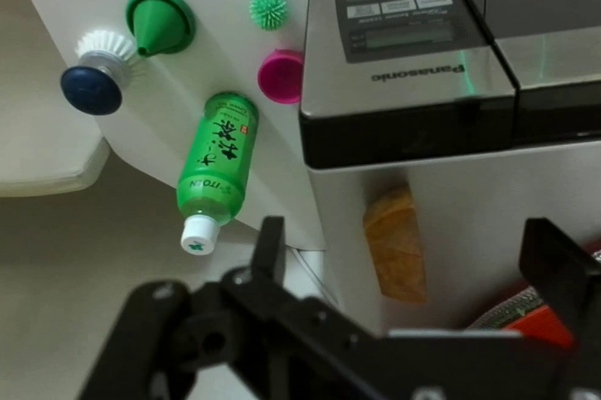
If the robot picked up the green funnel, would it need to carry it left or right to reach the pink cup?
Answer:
right
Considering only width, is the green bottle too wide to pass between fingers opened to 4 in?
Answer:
No.
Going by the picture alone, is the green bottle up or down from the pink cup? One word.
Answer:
down
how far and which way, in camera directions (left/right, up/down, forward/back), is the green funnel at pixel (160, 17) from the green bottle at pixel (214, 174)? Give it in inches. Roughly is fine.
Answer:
2 to the left, then 6 up, then 0 forward
